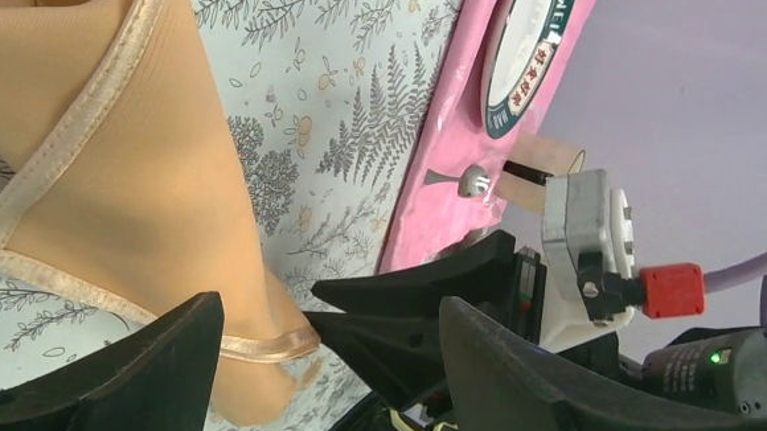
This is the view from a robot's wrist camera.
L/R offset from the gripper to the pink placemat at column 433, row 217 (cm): right 9.6
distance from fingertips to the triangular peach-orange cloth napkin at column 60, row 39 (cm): 9.3
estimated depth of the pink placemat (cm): 50.3
